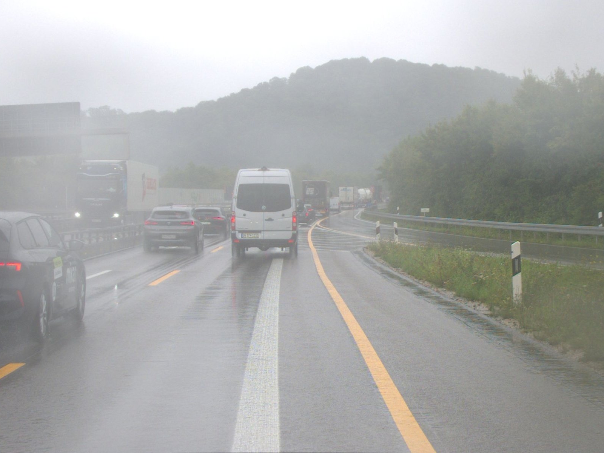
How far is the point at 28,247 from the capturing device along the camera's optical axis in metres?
12.8

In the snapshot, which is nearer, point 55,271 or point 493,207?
point 55,271

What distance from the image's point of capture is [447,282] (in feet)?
81.6

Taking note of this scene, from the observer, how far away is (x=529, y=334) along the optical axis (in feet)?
61.2

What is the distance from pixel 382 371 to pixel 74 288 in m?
3.25

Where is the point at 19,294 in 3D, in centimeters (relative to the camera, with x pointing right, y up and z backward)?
(-279, -67, -1272)

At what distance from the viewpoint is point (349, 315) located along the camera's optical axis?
59.7 ft

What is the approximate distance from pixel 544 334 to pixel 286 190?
2204 cm

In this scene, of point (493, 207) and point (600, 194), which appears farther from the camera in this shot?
point (493, 207)

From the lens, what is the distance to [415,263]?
1312 inches

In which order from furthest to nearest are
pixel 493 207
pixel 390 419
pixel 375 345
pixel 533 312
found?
pixel 493 207, pixel 533 312, pixel 375 345, pixel 390 419

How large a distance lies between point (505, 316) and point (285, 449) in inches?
410

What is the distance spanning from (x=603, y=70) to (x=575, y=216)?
1206 cm

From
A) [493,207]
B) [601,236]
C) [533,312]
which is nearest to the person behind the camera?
[533,312]

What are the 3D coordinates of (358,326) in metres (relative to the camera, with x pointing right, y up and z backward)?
(0.71, -1.26, -16.36)

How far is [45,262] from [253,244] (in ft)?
80.8

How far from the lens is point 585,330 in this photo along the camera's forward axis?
1492 centimetres

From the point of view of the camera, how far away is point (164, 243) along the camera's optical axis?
137ft

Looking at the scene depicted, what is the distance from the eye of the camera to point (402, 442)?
332 inches

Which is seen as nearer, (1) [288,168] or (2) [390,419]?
(2) [390,419]

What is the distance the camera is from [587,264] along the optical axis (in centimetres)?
2994

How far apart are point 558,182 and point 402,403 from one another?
5835 centimetres

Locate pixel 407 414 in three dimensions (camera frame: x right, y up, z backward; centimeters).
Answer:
(77, -136, -944)
